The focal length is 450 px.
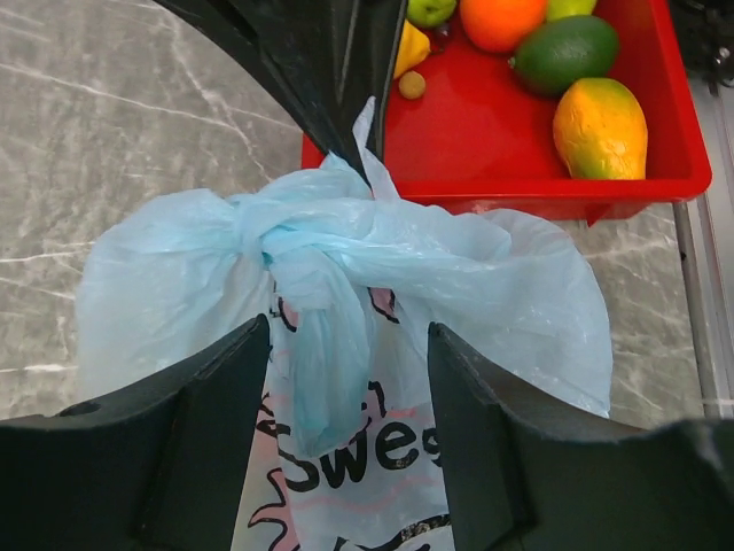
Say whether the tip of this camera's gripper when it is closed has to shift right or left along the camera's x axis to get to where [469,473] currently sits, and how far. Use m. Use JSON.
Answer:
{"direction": "right", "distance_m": 0.027}

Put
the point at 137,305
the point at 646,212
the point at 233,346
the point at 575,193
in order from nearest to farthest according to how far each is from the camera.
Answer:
the point at 233,346, the point at 137,305, the point at 575,193, the point at 646,212

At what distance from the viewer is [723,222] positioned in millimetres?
385

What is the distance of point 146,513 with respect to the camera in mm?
71

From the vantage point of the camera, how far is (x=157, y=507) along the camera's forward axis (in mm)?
74

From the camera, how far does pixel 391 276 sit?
0.505ft

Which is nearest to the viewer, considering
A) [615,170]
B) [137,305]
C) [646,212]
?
[137,305]

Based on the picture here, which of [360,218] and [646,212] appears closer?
[360,218]

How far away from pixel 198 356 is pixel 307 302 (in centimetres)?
5.3

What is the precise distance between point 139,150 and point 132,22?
0.163 m

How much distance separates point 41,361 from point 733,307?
566mm

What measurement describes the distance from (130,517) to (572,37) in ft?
1.441

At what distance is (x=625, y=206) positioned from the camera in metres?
0.351

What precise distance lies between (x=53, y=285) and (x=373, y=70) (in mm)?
350

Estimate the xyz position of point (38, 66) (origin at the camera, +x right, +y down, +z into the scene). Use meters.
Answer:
(-0.335, -0.218, 0.455)

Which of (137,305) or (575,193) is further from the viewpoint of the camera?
(575,193)

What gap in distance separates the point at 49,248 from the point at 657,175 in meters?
0.512

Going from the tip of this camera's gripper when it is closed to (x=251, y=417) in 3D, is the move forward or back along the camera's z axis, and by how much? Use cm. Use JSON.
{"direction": "back", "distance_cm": 1.9}

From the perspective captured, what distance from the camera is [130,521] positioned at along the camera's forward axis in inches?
2.69

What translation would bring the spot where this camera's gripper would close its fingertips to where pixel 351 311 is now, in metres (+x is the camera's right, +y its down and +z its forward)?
(0.001, -0.006, 0.010)

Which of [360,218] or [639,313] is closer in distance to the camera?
[360,218]

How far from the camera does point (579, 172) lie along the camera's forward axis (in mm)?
363

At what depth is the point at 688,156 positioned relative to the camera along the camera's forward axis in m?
0.320

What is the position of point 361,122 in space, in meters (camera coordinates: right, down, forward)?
(-0.001, -0.061, 0.175)

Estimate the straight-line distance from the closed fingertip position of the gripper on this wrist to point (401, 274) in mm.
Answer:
27

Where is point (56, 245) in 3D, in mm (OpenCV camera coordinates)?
(-273, -29, 393)

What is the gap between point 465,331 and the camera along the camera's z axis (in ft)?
0.553
